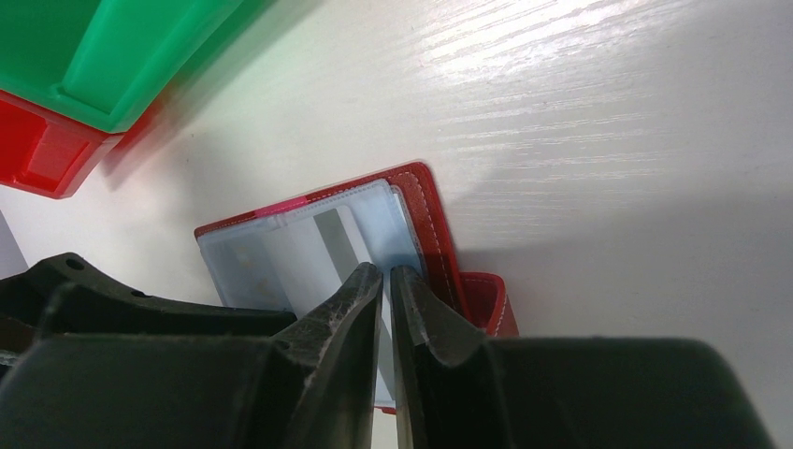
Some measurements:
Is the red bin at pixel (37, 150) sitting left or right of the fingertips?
From what I can see, left.

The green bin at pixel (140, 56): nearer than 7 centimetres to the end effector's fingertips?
no

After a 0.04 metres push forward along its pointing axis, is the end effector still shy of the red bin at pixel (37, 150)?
yes

